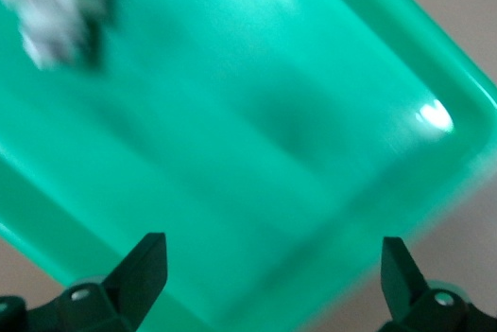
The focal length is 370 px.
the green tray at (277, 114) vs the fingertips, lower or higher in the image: Higher.
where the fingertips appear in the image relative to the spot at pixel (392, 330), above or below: Above.
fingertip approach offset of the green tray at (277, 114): 51 millimetres.
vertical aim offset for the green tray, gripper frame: Up by 61 millimetres.
